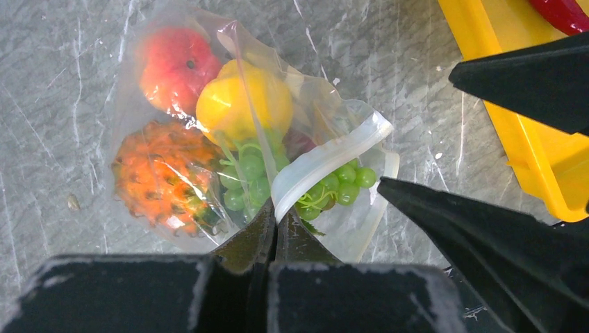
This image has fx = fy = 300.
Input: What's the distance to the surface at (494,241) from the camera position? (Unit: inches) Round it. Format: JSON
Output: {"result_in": 4}
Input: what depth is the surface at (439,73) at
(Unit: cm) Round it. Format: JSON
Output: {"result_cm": 32}
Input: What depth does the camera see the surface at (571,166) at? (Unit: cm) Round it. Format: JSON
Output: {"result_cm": 34}
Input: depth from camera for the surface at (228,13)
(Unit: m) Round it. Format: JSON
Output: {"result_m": 0.31}
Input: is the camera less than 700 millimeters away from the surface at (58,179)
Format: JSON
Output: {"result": true}
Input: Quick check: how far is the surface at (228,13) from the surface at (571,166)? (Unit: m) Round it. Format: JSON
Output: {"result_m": 0.41}
